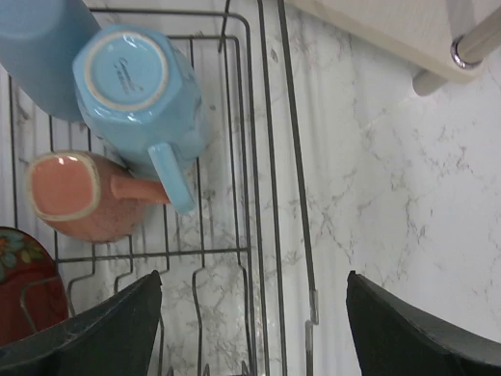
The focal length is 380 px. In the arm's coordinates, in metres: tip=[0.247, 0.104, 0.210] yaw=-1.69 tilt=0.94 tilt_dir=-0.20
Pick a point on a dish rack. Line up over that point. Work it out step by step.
Dish rack: pixel (222, 327)
Going straight down, the gripper lands at: (229, 270)
Gap right in the image ≈ -0.008 m
Gap up in the image ≈ -0.052 m
Image right, in the arm's axes = (cos(yaw), sin(yaw)) = (cos(-1.69), sin(-1.69)) = (-0.119, -0.993)
Image up, in the arm's axes = (-sin(yaw), cos(yaw)) = (0.993, -0.119)
Move = gap right × image right + gap up × image up = -0.008 × (-0.119, -0.993) + (-0.052) × (0.993, -0.119) = (-0.051, 0.014) m
Target = tip + move = (0.247, 0.104) + (-0.051, 0.014) = (0.196, 0.118) m
Distance to move = √((-0.051)² + 0.014²) = 0.053 m
Lined up to begin with (within 0.02 m)? 0.053 ≥ 0.02, so no
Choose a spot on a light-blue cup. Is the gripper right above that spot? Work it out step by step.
Light-blue cup: pixel (138, 88)
Going straight down, the gripper lands at: (229, 270)
Gap right in the image ≈ -0.059 m
Gap up in the image ≈ 0.107 m
Image right, in the arm's axes = (cos(yaw), sin(yaw)) = (cos(-1.69), sin(-1.69)) = (-0.119, -0.993)
Image up, in the arm's axes = (-sin(yaw), cos(yaw)) = (0.993, -0.119)
Move = gap right × image right + gap up × image up = -0.059 × (-0.119, -0.993) + 0.107 × (0.993, -0.119) = (0.113, 0.046) m
Target = tip + move = (0.247, 0.104) + (0.113, 0.046) = (0.360, 0.150) m
Distance to move = √(0.113² + 0.046²) = 0.122 m
Lined up (within 0.02 m)? 0.122 ≥ 0.02, so no
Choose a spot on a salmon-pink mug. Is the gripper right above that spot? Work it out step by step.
Salmon-pink mug: pixel (80, 192)
Going straight down, the gripper lands at: (229, 270)
Gap right in the image ≈ -0.097 m
Gap up in the image ≈ 0.050 m
Image right, in the arm's axes = (cos(yaw), sin(yaw)) = (cos(-1.69), sin(-1.69)) = (-0.119, -0.993)
Image up, in the arm's axes = (-sin(yaw), cos(yaw)) = (0.993, -0.119)
Move = gap right × image right + gap up × image up = -0.097 × (-0.119, -0.993) + 0.050 × (0.993, -0.119) = (0.061, 0.090) m
Target = tip + move = (0.247, 0.104) + (0.061, 0.090) = (0.308, 0.194) m
Distance to move = √(0.061² + 0.090²) = 0.109 m
Lined up (within 0.02 m)? 0.109 ≥ 0.02, so no
